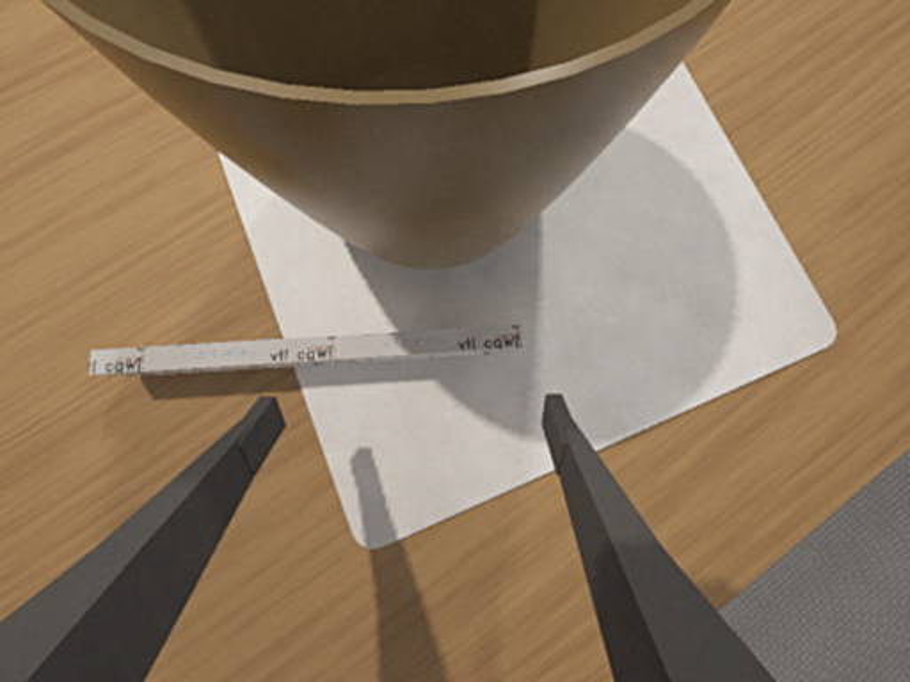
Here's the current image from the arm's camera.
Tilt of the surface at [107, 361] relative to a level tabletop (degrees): 0
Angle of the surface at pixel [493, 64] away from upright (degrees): 14
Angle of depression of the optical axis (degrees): 82
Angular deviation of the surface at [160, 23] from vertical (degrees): 8
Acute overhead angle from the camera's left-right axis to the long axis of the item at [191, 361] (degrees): 4
